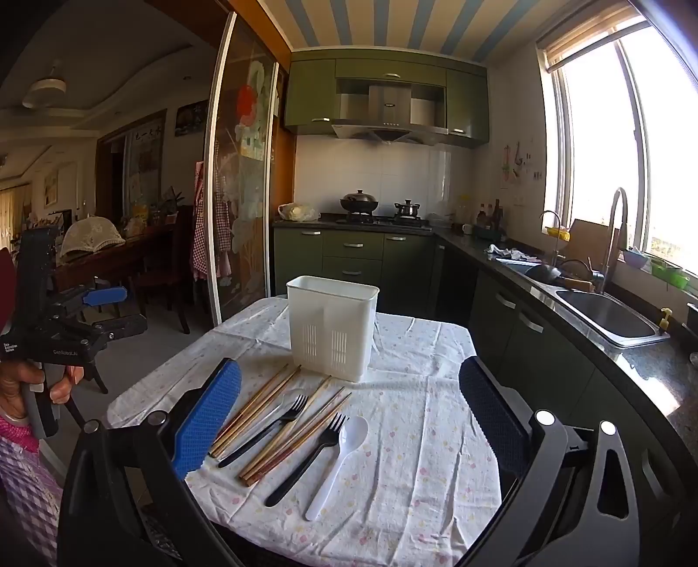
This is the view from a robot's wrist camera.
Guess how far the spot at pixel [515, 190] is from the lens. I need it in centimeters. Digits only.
159.9

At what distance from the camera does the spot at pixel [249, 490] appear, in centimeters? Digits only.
22.9

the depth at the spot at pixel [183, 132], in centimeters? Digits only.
232.3

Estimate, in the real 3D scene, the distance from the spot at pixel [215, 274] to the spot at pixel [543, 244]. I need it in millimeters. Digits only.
1911

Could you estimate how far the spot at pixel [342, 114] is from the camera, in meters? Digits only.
2.195

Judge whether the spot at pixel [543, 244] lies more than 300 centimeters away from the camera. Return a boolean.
false

